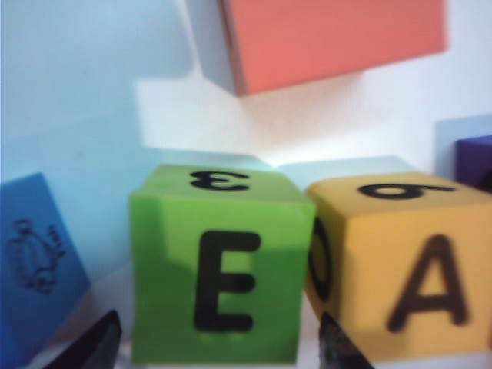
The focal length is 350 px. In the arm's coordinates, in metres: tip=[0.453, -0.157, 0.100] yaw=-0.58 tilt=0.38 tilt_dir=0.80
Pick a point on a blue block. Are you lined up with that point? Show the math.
Blue block: pixel (43, 284)
Going straight down, the gripper lands at: (218, 317)
Error right in the picture: about -0.058 m
Error up in the picture: about 0.001 m
Picture right, in the arm's axes = (cos(yaw), sin(yaw)) = (cos(-0.58), sin(-0.58)) = (0.836, -0.548)
Picture up, in the arm's axes = (-sin(yaw), cos(yaw)) = (0.548, 0.836)
Move = error right * picture right + error up * picture up = -0.058 * (0.836, -0.548) + 0.001 * (0.548, 0.836) = (-0.048, 0.033) m
New position = tip + move = (0.453, -0.157) + (-0.048, 0.033) = (0.405, -0.124) m
Distance to move = sqrt((-0.048)^2 + 0.033^2) = 0.058 m
Lined up (within 0.02 m)? 0.058 >= 0.02, so no
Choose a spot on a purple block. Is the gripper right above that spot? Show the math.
Purple block: pixel (473, 151)
Going straight down, the gripper lands at: (218, 317)
Error right in the picture: about 0.097 m
Error up in the picture: about 0.048 m
Picture right, in the arm's axes = (cos(yaw), sin(yaw)) = (cos(-0.58), sin(-0.58)) = (0.836, -0.548)
Picture up, in the arm's axes = (-sin(yaw), cos(yaw)) = (0.548, 0.836)
Move = error right * picture right + error up * picture up = 0.097 * (0.836, -0.548) + 0.048 * (0.548, 0.836) = (0.107, -0.013) m
New position = tip + move = (0.453, -0.157) + (0.107, -0.013) = (0.560, -0.170) m
Distance to move = sqrt(0.107^2 + (-0.013)^2) = 0.108 m
Lined up (within 0.02 m)? 0.108 >= 0.02, so no
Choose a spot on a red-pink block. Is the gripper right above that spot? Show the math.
Red-pink block: pixel (284, 42)
Going straight down, the gripper lands at: (218, 317)
Error right in the picture: about 0.014 m
Error up in the picture: about 0.073 m
Picture right, in the arm's axes = (cos(yaw), sin(yaw)) = (cos(-0.58), sin(-0.58)) = (0.836, -0.548)
Picture up, in the arm's axes = (-sin(yaw), cos(yaw)) = (0.548, 0.836)
Move = error right * picture right + error up * picture up = 0.014 * (0.836, -0.548) + 0.073 * (0.548, 0.836) = (0.052, 0.053) m
New position = tip + move = (0.453, -0.157) + (0.052, 0.053) = (0.505, -0.104) m
Distance to move = sqrt(0.052^2 + 0.053^2) = 0.074 m
Lined up (within 0.02 m)? 0.074 >= 0.02, so no
